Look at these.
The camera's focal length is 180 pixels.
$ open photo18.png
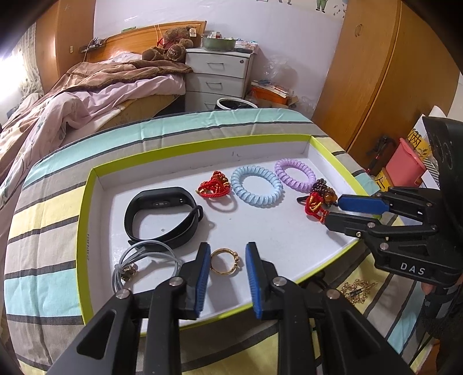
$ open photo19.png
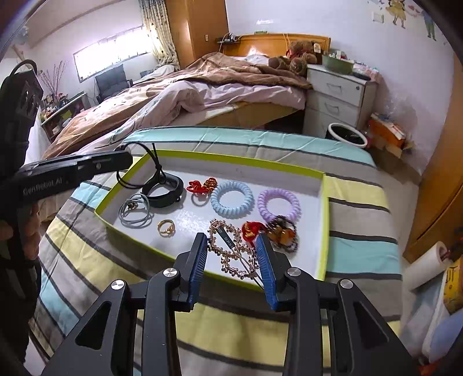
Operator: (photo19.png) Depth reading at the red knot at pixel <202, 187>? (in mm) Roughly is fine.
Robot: Around 236 mm
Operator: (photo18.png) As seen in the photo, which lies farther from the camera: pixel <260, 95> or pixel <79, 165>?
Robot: Pixel <260, 95>
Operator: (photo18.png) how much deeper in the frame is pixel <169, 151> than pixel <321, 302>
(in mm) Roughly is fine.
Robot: Around 104 mm
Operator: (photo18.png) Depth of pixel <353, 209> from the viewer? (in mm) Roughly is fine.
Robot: Around 157 mm
